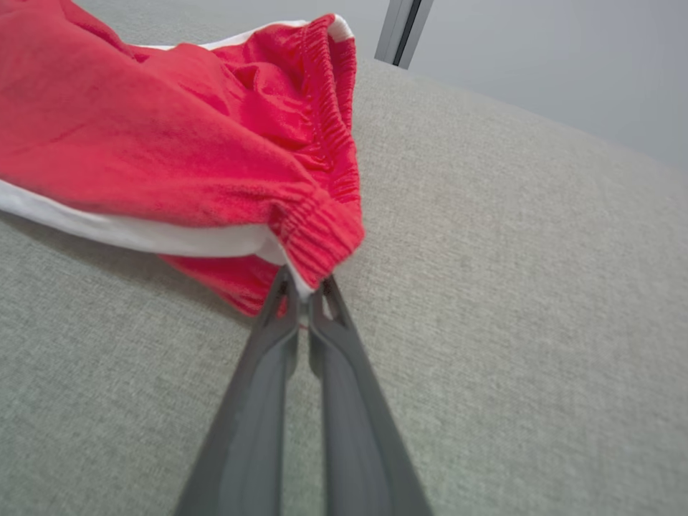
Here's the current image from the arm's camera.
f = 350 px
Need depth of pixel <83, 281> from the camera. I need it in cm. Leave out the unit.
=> 12.2
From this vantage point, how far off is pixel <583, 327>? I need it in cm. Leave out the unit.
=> 16.5
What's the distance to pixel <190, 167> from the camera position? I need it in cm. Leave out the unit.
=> 11.8
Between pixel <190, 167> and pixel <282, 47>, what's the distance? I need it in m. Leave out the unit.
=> 0.121
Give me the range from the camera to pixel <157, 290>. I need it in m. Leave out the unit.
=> 0.127
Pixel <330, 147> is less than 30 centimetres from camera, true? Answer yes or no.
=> Yes
